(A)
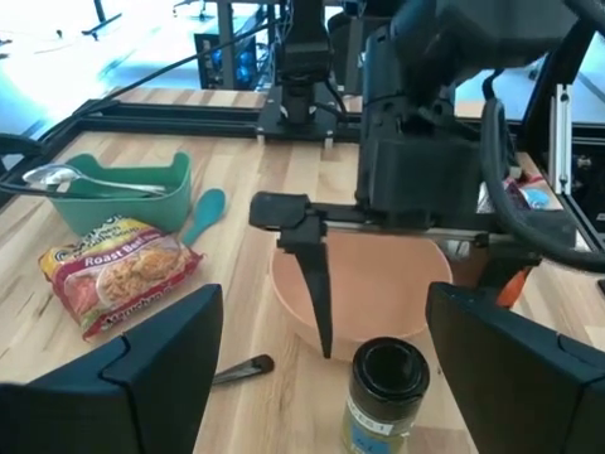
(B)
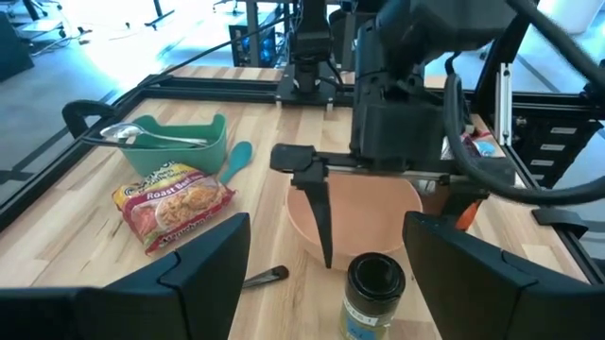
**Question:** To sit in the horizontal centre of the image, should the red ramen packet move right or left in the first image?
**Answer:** Right

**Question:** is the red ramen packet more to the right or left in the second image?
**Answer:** Left

